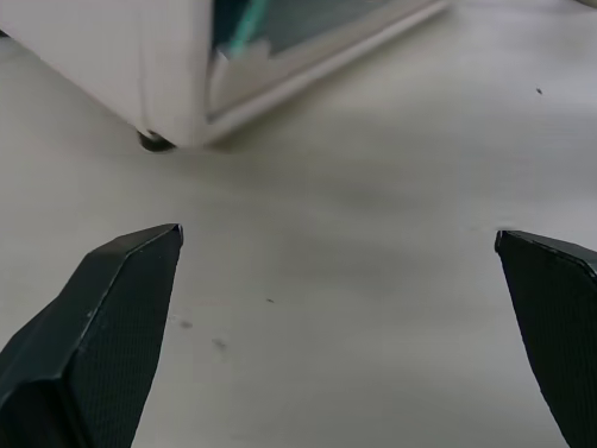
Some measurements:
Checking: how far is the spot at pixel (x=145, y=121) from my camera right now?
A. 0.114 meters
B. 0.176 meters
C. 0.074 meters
B.
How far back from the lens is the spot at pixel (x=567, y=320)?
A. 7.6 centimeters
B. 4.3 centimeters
A.
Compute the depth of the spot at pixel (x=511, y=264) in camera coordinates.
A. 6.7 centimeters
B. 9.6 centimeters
B.
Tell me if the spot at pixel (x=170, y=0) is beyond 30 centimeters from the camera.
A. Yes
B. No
B.
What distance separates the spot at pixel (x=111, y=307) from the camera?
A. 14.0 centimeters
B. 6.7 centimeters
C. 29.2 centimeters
B.
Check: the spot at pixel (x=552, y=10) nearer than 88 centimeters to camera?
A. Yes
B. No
A.
